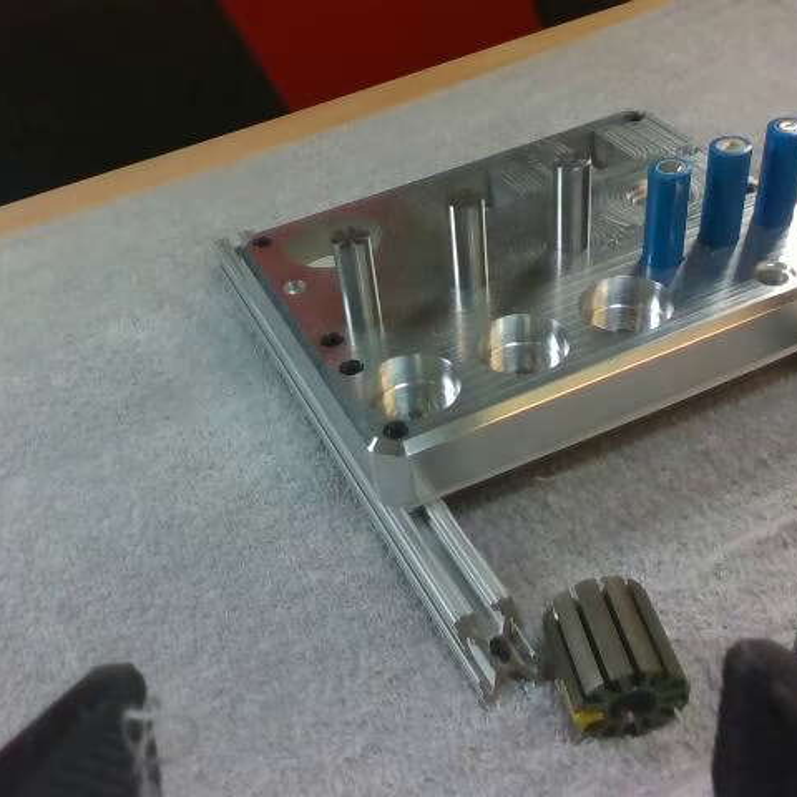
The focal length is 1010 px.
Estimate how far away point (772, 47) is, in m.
0.740
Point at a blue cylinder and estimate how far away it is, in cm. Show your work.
Location: (787, 133)
Opposite edges: (769, 226), (790, 118)
Size in pixels = sqrt((790 - 769)**2 + (226 - 118)**2) = 110 px
Physical size ~ 5.0 cm
Depth = focal length * physical size / size in pixels = 1010 * 5.0 / 110 = 45.9 cm
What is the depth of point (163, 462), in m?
0.482
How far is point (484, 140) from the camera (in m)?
0.687
